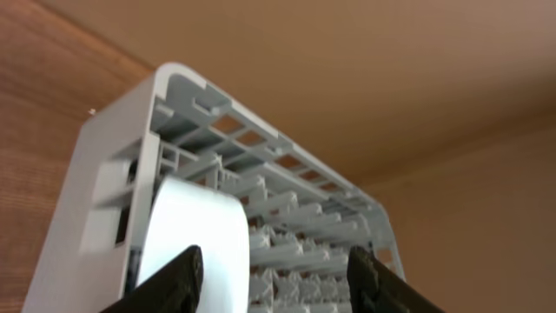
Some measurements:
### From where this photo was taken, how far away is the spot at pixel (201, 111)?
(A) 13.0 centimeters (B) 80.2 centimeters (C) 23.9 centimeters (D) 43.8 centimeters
(C)

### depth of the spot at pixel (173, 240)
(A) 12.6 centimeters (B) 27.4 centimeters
(A)

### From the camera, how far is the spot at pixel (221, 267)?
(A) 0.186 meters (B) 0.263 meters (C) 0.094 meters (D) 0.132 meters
(D)

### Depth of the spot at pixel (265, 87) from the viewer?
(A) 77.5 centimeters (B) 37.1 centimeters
(B)

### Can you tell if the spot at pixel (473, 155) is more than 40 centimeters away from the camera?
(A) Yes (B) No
(A)

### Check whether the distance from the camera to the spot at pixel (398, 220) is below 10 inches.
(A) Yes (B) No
(B)

